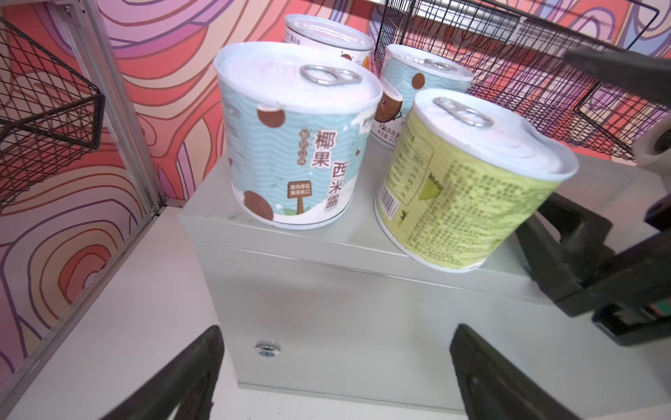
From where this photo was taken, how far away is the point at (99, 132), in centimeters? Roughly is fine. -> around 25 centimeters
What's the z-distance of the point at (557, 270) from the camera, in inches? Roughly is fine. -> around 5 inches
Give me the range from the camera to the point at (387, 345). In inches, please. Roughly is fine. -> around 8 inches
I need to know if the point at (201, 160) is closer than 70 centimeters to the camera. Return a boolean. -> true
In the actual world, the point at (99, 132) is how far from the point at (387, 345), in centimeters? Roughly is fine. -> around 36 centimeters
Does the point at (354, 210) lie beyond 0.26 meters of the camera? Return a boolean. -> false
